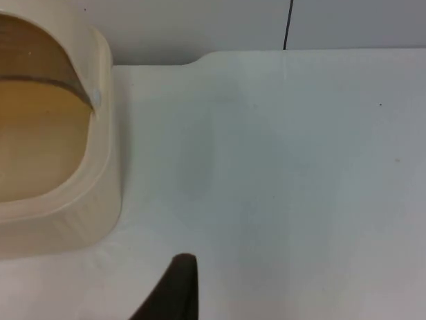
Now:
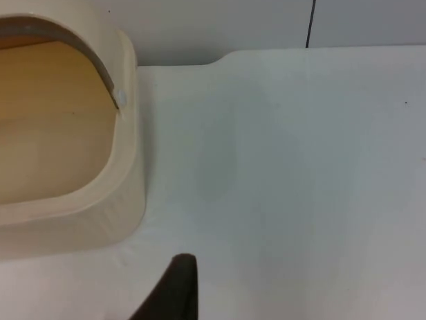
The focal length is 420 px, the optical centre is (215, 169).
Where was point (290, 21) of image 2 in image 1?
[268, 22]
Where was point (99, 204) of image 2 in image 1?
[71, 206]
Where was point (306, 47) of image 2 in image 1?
[284, 49]
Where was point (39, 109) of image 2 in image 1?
[11, 108]
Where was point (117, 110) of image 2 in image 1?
[91, 110]
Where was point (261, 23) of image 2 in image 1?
[239, 24]
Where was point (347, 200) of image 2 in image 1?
[323, 200]
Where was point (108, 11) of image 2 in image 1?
[84, 9]
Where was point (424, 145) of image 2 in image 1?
[398, 146]
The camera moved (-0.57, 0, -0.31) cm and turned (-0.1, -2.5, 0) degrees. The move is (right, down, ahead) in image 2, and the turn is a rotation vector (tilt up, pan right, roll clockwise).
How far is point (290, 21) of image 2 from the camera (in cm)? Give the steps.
In image 1: (268, 22)
Lens distortion: small
Without the rotation = (268, 22) rotated by (0.1, 2.5, 0) degrees = (287, 20)
Disparity in x = 287 - 290 = -3 px, too small to triangulate
Depth by eye ≈ 62.8 cm
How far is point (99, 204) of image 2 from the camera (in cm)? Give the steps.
In image 1: (71, 206)
Lens distortion: small
Without the rotation = (71, 206) rotated by (0.1, 2.5, 0) degrees = (91, 205)
Disparity in x = 91 - 99 = -8 px, too small to triangulate
Depth by eye ≈ 39.5 cm
